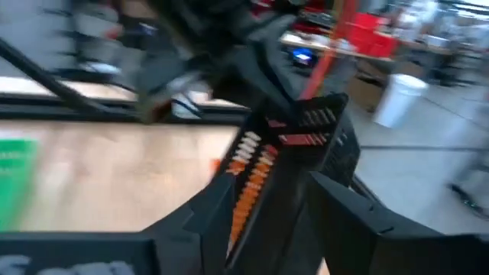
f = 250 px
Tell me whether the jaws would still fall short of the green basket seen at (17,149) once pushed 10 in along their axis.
no
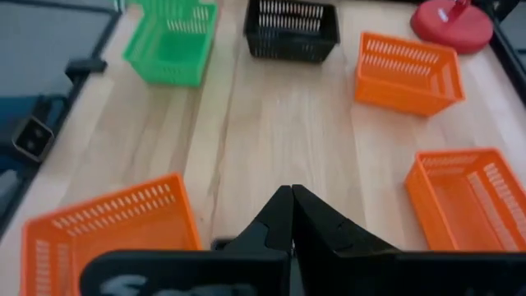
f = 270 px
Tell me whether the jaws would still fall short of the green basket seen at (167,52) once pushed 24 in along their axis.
no
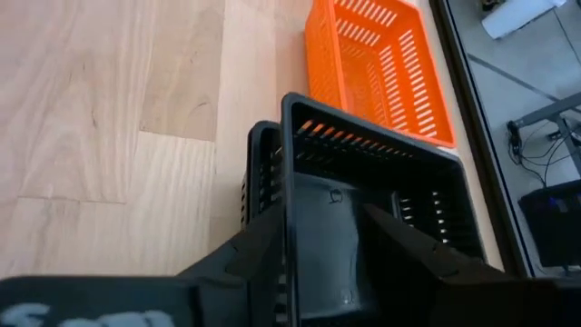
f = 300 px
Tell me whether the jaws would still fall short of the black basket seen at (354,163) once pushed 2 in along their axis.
yes
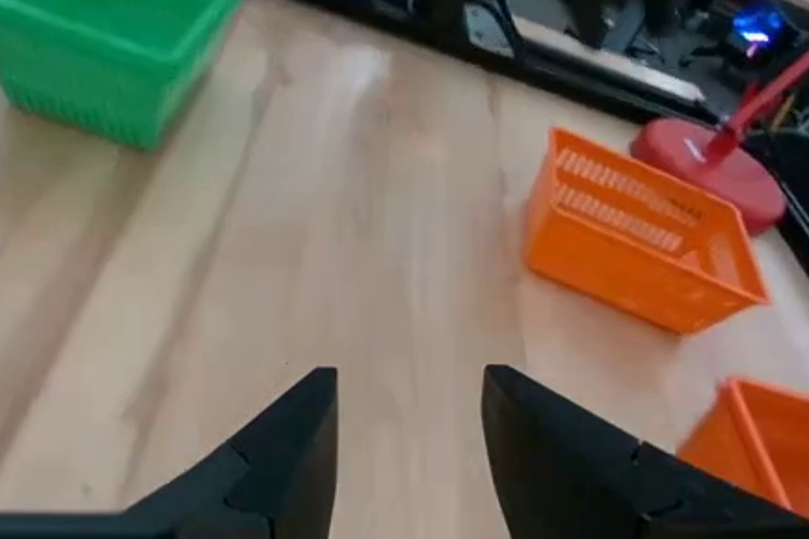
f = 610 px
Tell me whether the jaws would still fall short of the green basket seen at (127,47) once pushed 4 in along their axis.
yes
